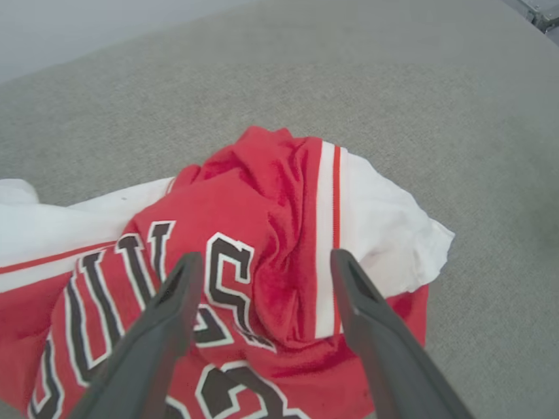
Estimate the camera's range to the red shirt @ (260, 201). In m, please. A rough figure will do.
0.16
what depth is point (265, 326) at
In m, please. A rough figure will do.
0.15
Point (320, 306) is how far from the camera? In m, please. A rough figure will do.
0.16
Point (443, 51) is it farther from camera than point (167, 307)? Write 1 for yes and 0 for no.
1
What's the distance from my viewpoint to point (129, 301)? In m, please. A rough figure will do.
0.15
